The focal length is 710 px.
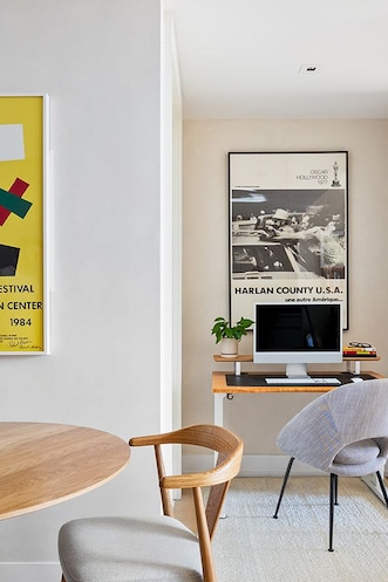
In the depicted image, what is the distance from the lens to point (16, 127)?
2777mm

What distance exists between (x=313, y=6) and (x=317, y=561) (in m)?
2.42

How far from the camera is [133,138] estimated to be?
9.23 feet

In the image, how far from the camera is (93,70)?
2816 mm

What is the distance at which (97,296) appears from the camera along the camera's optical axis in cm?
280

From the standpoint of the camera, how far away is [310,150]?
4.81 m

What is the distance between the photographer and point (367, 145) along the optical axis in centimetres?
480

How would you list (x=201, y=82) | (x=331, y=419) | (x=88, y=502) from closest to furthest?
(x=88, y=502)
(x=331, y=419)
(x=201, y=82)

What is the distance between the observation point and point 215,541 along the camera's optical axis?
344 cm

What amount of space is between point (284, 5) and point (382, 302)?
7.73 feet

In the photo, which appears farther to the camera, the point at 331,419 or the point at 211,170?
the point at 211,170

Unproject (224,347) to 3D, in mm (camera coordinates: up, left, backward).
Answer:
(-381, -205, -4774)

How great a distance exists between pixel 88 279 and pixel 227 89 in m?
1.88

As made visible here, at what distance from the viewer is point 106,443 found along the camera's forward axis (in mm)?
2155

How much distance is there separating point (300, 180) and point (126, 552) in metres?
3.31

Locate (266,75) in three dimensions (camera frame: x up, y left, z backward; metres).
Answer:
(1.18, -0.40, -3.92)

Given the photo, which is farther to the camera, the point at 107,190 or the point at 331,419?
the point at 331,419

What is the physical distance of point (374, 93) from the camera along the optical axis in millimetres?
4249

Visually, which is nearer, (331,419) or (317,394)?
(331,419)

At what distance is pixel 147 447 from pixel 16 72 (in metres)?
1.57

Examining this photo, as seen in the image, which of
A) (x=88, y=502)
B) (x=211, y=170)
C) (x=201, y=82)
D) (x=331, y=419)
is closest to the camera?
(x=88, y=502)

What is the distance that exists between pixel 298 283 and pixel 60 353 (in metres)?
2.33

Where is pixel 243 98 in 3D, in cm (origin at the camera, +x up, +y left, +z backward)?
(117, -30, -437)
